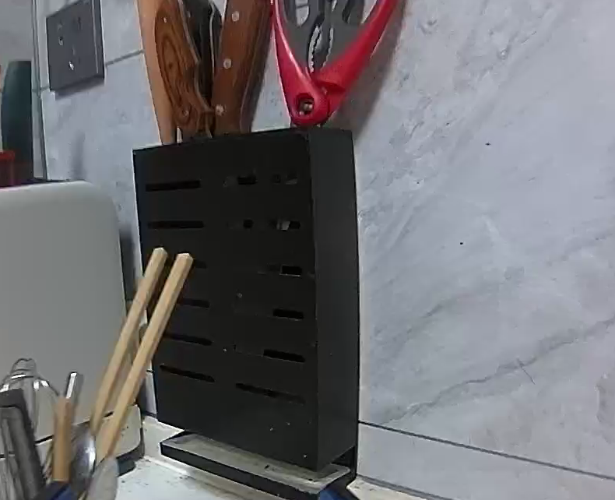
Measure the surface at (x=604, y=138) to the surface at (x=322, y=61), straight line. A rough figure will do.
Approximately 7 in
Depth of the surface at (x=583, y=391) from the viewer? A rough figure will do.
Approximately 13 in
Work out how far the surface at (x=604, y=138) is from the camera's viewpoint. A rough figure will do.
Approximately 12 in
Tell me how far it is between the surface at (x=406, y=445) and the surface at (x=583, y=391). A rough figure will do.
Approximately 5 in
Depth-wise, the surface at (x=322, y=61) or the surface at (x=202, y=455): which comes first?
The surface at (x=322, y=61)
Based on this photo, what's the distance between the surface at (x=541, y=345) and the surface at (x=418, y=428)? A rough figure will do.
Approximately 4 in
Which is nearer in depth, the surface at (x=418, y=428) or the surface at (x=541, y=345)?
The surface at (x=541, y=345)
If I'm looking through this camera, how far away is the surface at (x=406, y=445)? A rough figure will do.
Approximately 15 in
